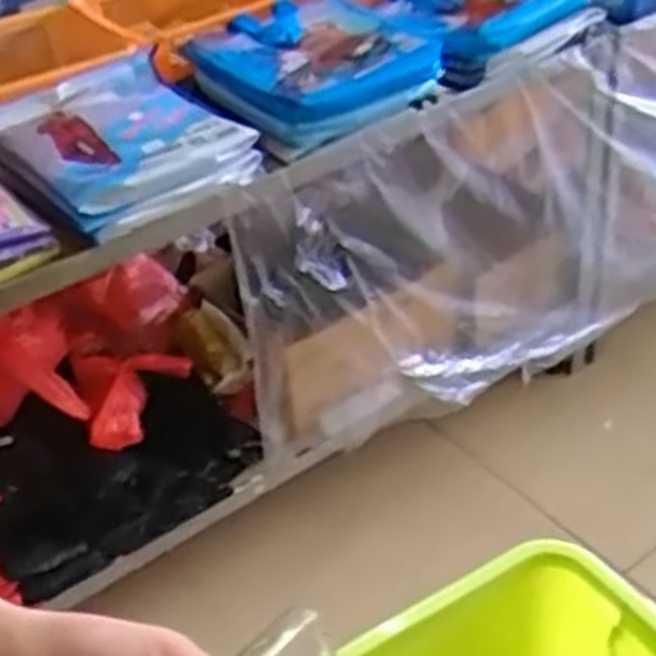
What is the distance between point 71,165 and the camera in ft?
4.716

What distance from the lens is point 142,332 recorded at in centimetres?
187.6

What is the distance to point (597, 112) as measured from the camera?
6.636 ft

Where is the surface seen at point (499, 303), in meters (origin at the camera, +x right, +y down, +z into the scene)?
(0.342, -0.048, 1.971)

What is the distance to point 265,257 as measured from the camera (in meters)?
1.619

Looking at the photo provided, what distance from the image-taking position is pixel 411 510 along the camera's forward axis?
2.111 metres

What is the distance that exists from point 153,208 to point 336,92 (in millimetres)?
369

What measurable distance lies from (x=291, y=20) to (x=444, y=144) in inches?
12.78

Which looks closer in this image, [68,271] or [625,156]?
[68,271]

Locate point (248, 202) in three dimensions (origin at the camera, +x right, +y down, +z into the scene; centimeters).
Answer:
(-11.8, -18.7, 151.2)

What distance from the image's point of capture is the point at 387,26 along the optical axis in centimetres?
171.0

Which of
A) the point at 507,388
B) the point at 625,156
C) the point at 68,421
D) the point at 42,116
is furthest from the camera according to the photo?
the point at 507,388

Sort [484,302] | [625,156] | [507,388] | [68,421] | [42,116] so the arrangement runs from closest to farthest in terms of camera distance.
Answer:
1. [42,116]
2. [68,421]
3. [484,302]
4. [625,156]
5. [507,388]

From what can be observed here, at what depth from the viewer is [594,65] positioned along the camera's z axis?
1911 mm

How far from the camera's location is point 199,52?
1.752 metres

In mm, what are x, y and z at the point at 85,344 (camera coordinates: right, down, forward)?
(-437, 31, 1830)

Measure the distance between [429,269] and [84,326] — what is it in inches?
25.32

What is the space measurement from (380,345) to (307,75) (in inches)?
19.89

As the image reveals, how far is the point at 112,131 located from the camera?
150.7 cm

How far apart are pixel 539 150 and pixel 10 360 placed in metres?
1.119

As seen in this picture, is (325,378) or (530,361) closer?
(325,378)

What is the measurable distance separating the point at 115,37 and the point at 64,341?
538 millimetres

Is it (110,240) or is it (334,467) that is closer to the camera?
(110,240)
